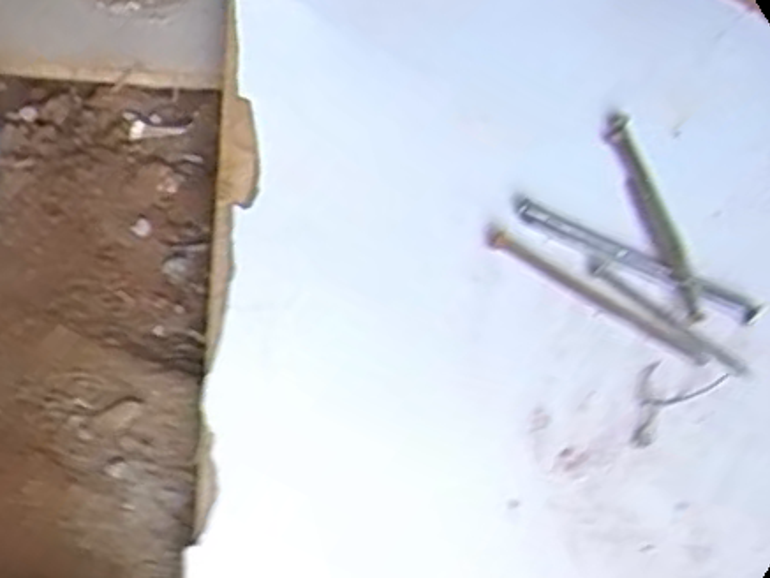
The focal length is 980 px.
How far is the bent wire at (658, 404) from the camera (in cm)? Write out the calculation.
Opposite edges: (638, 447), (728, 373)
True size: about 4.6 cm
Size in pixels = sqrt((728 - 638)^2 + (447 - 373)^2) = 117 px
Depth = focal length * true size / size in pixels = 980 * 4.6 / 117 = 38.5 cm
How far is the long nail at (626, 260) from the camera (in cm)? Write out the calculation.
Opposite edges: (512, 205), (758, 317)
True size: about 11.5 cm
Size in pixels = sqrt((758 - 512)^2 + (317 - 205)^2) = 270 px
Depth = focal length * true size / size in pixels = 980 * 11.5 / 270 = 41.7 cm
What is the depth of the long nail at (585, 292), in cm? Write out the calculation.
Opposite edges: (485, 232), (708, 358)
True size: about 10.7 cm
Size in pixels = sqrt((708 - 485)^2 + (358 - 232)^2) = 256 px
Depth = focal length * true size / size in pixels = 980 * 10.7 / 256 = 41.0 cm
